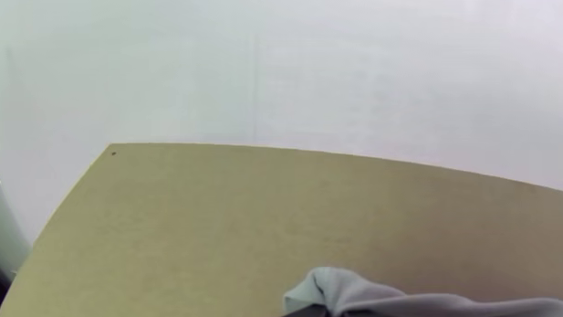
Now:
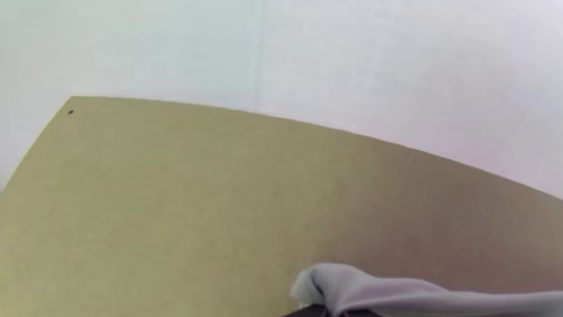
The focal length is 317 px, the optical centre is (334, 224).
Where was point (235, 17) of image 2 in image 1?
[239, 77]
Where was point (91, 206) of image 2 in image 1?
[143, 207]
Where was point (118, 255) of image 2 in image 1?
[167, 233]
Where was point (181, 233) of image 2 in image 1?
[213, 216]
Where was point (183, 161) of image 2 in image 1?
[211, 177]
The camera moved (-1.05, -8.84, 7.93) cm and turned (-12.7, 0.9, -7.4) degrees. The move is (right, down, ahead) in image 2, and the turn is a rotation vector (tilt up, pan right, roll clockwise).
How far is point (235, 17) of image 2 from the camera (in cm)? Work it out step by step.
In image 1: (239, 77)
Lens distortion: too large to triangulate
Estimated depth ~ 19.4 cm
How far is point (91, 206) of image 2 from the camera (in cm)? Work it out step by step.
In image 1: (143, 207)
Lens distortion: too large to triangulate
Estimated depth ~ 18.1 cm
